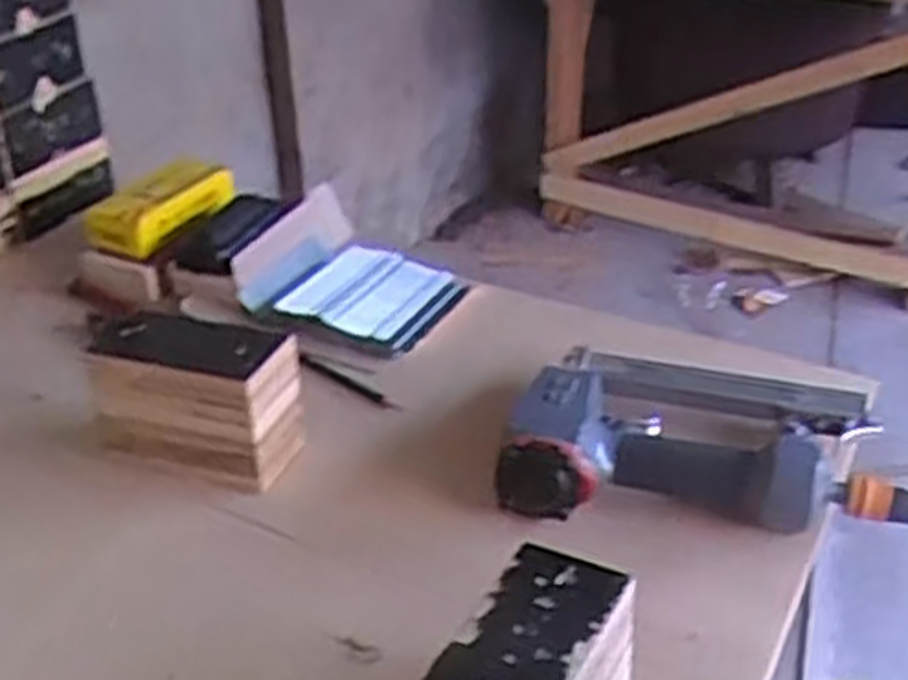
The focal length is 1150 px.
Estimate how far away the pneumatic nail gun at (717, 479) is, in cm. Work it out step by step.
Edges: (503, 430), (836, 482)
Real size ~ 21.0 cm
Apparent size = sqrt((836 - 503)**2 + (482 - 430)**2) = 337 px
Depth = focal length * real size / apparent size = 1150 * 21.0 / 337 = 71.7 cm
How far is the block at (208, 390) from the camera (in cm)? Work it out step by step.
Edges: (91, 398), (302, 398)
Real size ~ 13.3 cm
Apparent size = 302 - 91 = 211 px
Depth = focal length * real size / apparent size = 1150 * 13.3 / 211 = 72.5 cm
